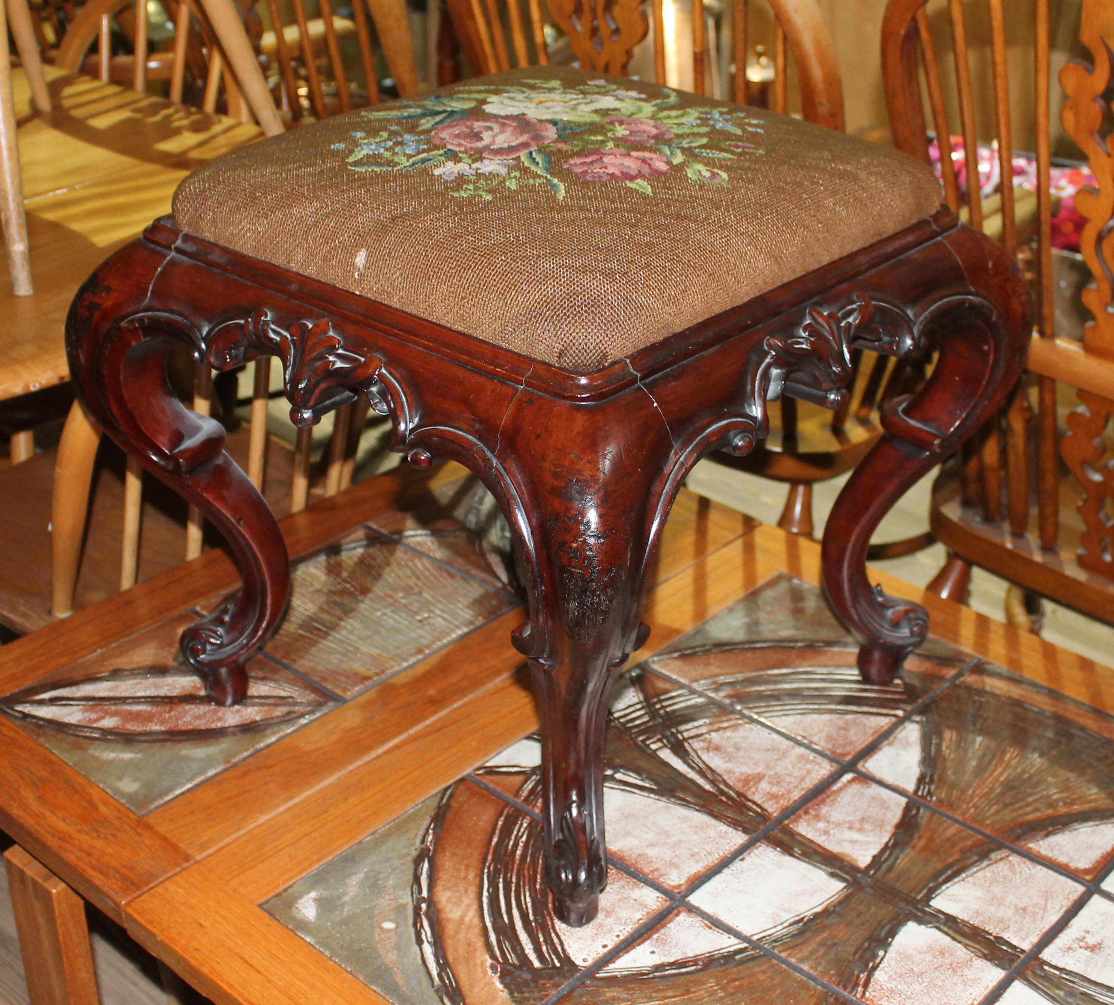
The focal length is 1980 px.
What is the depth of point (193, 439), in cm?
151.1
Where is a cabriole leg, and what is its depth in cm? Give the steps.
Pixel: (906, 462)
Edge pixels: (859, 670), (1023, 292)
Span in the image = sqrt((1023 - 859)^2 + (670 - 292)^2) = 412 px
True span: about 32.4 cm
Distance = focal length * true span / span in the image = 1980 * 32.4 / 412 = 155.7 cm
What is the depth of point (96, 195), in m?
1.87
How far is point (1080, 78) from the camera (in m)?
1.50
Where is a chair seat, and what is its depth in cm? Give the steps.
Pixel: (558, 206)
Edge pixels: (174, 206), (937, 206)
Span in the image = 937 - 174 = 763 px
True span: about 52.5 cm
Distance = focal length * true span / span in the image = 1980 * 52.5 / 763 = 136.2 cm
